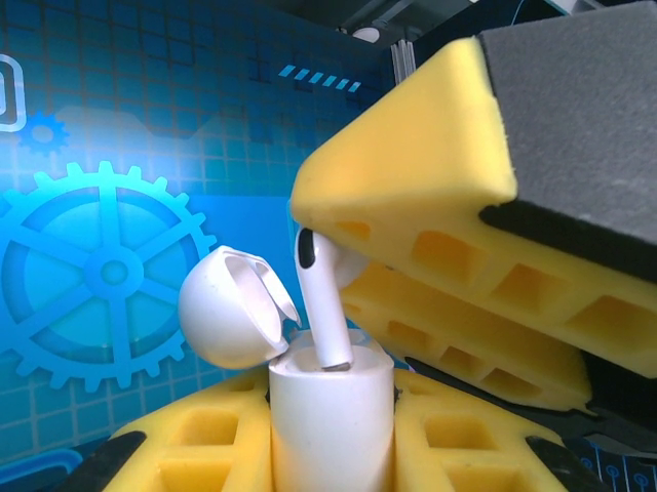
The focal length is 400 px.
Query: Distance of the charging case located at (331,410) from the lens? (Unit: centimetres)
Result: 5.8
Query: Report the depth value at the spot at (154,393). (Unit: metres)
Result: 0.522
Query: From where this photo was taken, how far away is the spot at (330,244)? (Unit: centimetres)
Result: 6.8
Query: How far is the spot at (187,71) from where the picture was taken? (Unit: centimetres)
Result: 60.0
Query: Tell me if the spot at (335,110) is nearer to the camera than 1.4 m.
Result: Yes.
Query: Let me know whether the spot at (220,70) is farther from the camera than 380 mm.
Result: Yes.
